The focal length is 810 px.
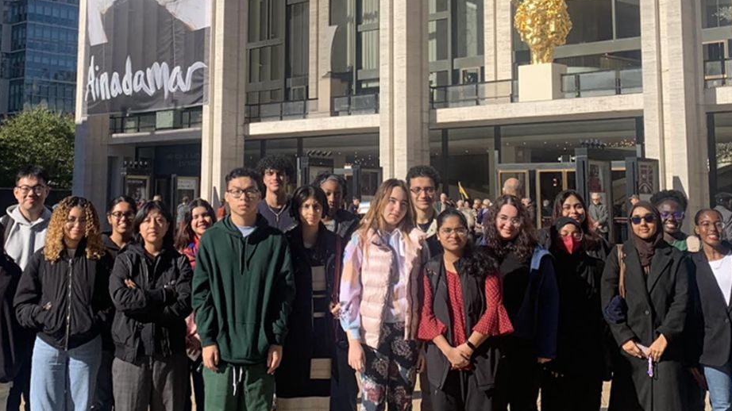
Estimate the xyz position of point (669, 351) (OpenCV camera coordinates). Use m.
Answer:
(1.89, 0.91, 5.27)

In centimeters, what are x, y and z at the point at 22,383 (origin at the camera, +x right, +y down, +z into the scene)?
(-231, 120, 525)

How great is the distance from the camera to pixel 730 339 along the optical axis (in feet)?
17.2

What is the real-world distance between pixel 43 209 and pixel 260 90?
30.7 metres

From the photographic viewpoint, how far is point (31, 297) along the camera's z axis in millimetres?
4641

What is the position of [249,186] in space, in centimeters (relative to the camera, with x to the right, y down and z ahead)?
(-71, -12, 486)

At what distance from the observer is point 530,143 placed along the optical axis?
26923mm

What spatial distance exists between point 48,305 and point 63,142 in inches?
2113

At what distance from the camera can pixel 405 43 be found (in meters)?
25.6

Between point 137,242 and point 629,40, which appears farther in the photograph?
point 629,40

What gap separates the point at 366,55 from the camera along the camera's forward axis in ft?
106

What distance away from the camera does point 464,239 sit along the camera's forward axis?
16.5ft

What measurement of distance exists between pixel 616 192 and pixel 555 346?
2083 centimetres

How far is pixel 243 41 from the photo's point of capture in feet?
95.7

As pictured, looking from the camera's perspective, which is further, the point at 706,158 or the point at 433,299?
the point at 706,158

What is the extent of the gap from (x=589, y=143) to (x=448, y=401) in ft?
69.4

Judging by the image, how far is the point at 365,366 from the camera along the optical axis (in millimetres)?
4992

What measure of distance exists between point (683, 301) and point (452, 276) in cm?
146

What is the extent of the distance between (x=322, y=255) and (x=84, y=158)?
104 feet

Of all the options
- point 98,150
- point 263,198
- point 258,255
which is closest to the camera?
point 258,255

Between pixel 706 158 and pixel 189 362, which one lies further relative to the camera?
pixel 706 158

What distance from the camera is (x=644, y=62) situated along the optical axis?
2227 centimetres

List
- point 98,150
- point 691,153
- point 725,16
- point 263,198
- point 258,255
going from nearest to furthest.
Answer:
1. point 258,255
2. point 263,198
3. point 691,153
4. point 725,16
5. point 98,150
